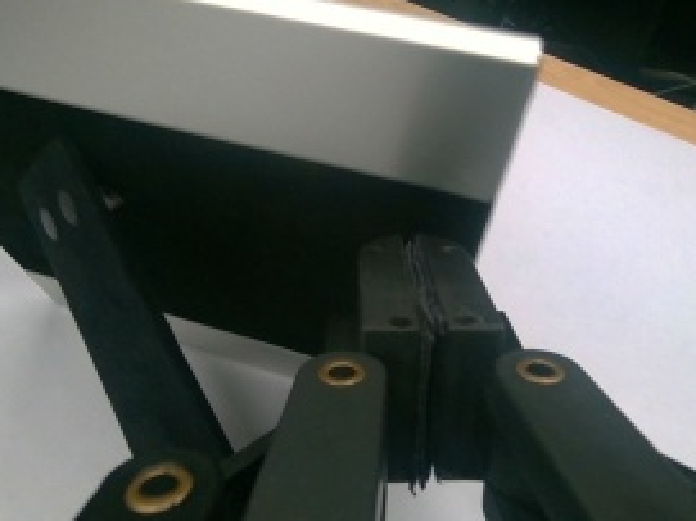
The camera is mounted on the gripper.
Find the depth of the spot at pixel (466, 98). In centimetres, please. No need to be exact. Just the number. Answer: 9
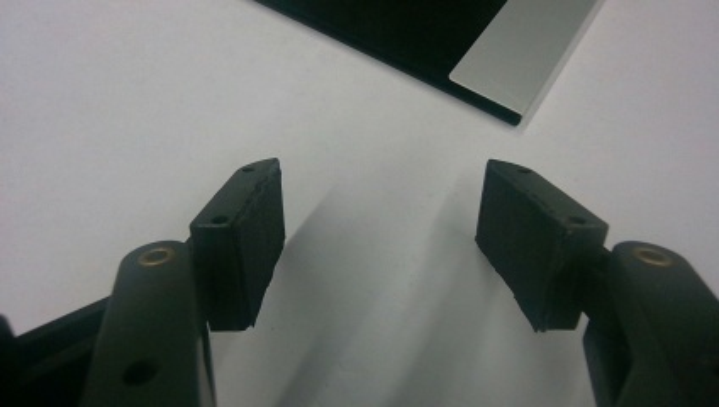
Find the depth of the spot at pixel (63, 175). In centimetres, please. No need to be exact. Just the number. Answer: 12
